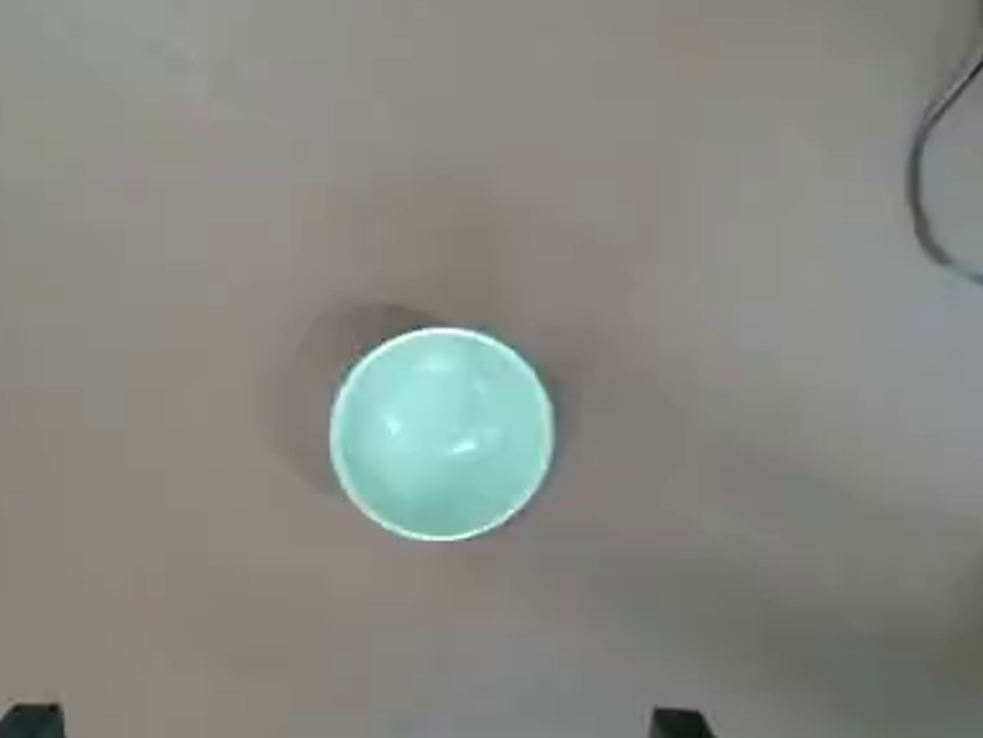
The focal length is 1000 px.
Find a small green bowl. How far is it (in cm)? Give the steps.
Position in the image: (441, 436)
Opposite edges: (328, 434), (556, 434)
Size in the image = 556 − 328 = 228 px
Physical size ≈ 12.7 cm
Depth = focal length × physical size ÷ size in the image = 1000 × 12.7 ÷ 228 = 55.7 cm
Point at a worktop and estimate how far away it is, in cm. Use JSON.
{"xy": [103, 157], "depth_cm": 55.5}
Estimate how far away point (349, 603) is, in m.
0.62
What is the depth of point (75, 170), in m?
0.56
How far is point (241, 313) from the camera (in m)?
0.58
